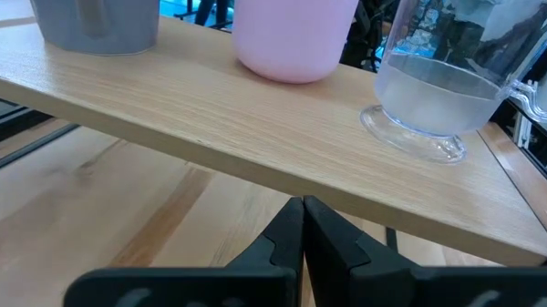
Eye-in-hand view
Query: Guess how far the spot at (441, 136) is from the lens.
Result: about 169 mm
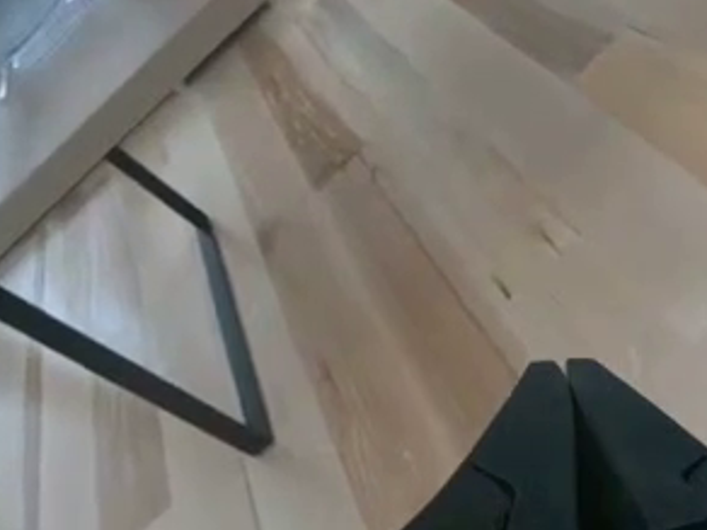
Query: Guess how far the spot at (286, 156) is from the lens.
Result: about 489 mm
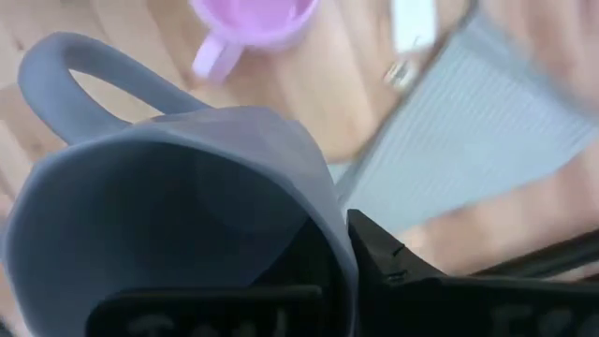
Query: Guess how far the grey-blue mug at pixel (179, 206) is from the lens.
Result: about 131 mm
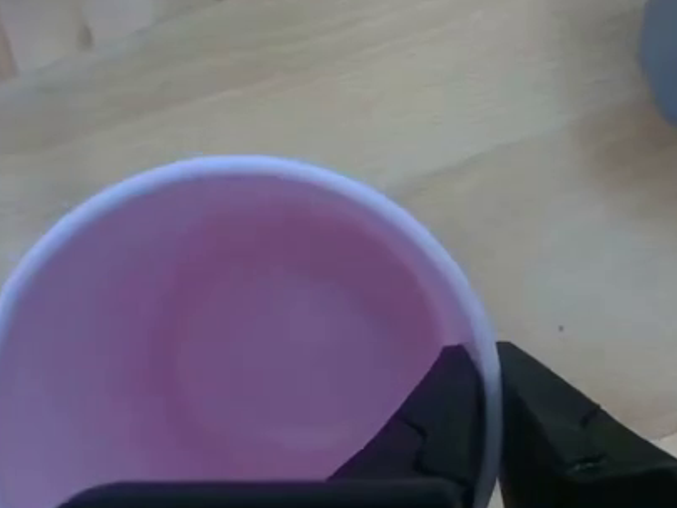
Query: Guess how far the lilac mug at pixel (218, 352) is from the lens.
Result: about 133 mm
